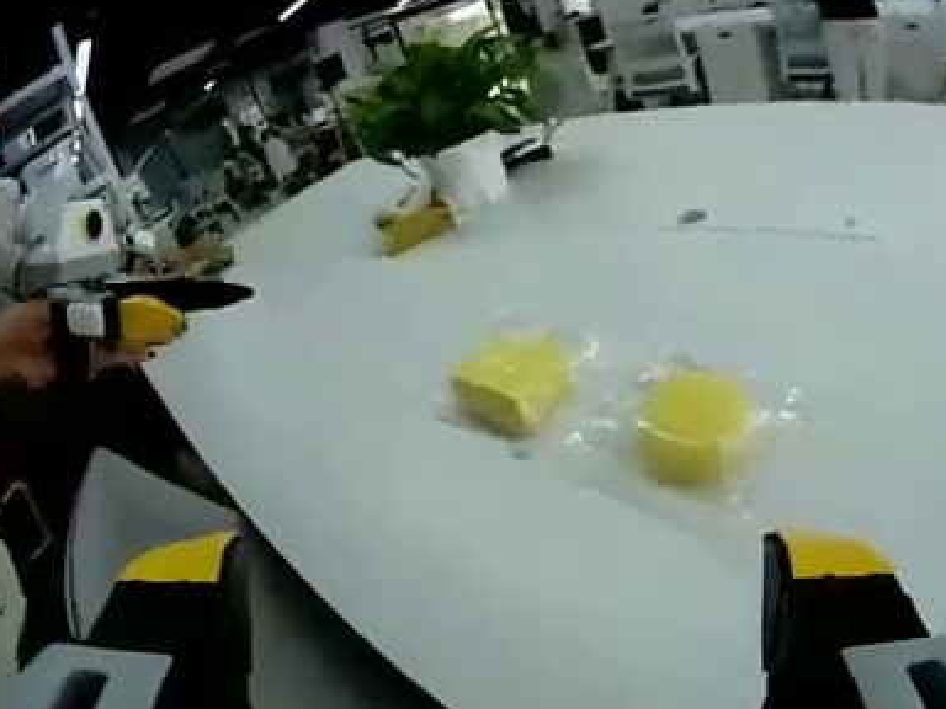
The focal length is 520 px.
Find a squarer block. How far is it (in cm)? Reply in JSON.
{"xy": [513, 382], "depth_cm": 42.2}
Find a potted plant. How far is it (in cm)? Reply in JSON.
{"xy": [444, 102], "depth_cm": 80.9}
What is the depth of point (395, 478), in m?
0.431
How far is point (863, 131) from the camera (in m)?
0.708
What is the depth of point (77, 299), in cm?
26.6
